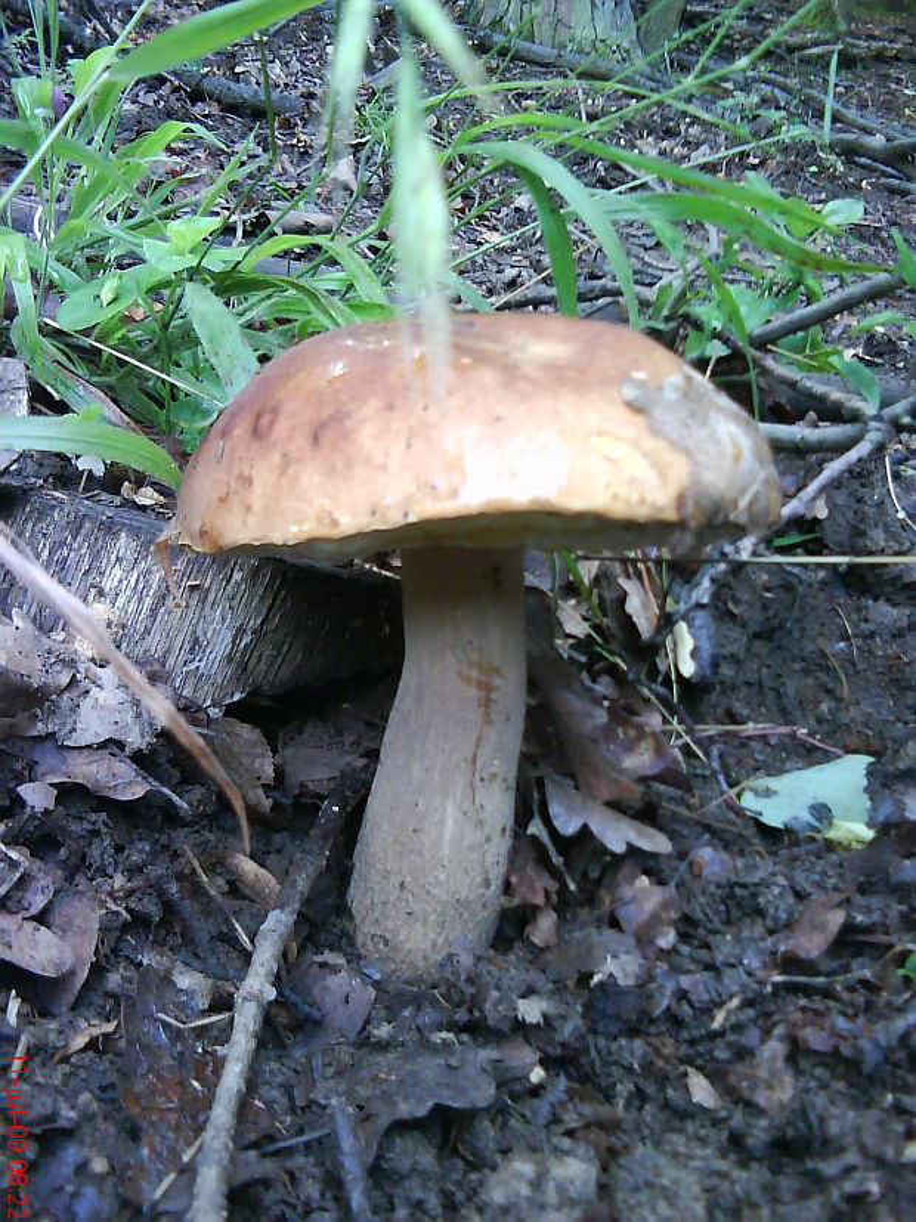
The depth at the fallen dry leaf near x=420, y=1083 is 28 centimeters.
Looking through the camera, the mushroom stem is about 32 centimeters away.
Along the optical axis, the twig near x=839, y=467 is offset behind the green grass blade near x=418, y=198 by 20 centimeters.
